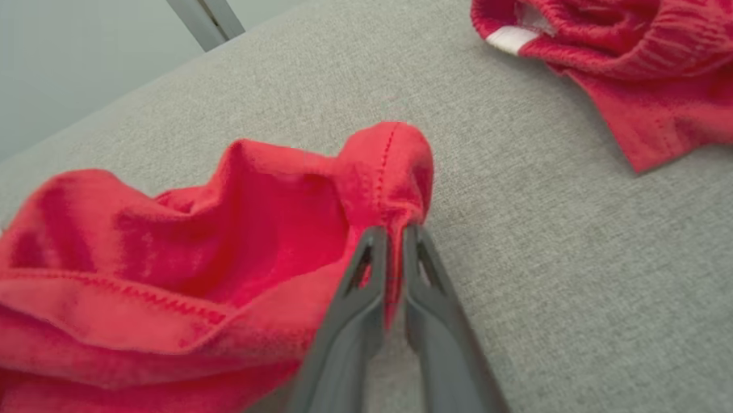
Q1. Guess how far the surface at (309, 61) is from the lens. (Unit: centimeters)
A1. 25.9 centimeters

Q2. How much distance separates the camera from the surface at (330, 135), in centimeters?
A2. 20.0 centimeters

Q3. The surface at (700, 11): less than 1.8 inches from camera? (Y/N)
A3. N

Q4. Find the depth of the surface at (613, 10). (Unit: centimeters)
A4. 13.3 centimeters

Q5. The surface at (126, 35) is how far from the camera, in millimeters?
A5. 609 millimeters

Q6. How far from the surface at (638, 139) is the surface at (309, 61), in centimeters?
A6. 19.6 centimeters

